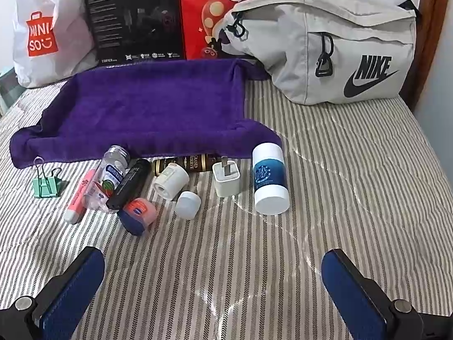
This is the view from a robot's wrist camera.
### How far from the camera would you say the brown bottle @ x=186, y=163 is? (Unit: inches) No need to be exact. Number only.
12

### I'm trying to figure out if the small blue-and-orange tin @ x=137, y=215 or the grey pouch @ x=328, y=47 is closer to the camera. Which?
small blue-and-orange tin

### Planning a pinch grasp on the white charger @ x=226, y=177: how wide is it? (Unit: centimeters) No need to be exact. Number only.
3

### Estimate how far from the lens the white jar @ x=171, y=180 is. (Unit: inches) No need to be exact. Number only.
11

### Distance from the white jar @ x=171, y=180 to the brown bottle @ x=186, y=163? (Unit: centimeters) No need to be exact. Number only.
4

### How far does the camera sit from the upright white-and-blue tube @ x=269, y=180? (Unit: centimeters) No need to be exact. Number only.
25

